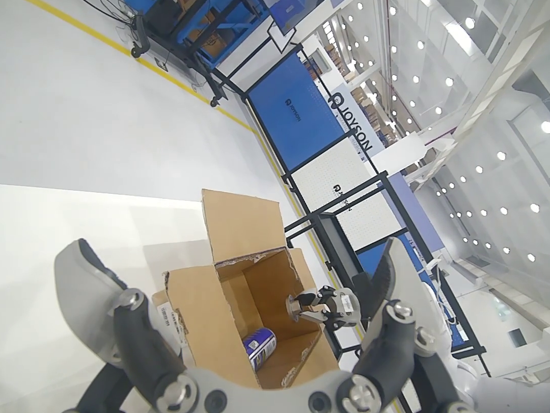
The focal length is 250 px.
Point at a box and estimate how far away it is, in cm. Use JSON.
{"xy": [220, 302], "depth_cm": 35.1}
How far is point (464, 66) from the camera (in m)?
3.55
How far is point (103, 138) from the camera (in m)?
1.32
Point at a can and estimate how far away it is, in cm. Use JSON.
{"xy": [261, 343], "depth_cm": 53.1}
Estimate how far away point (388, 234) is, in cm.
300.2
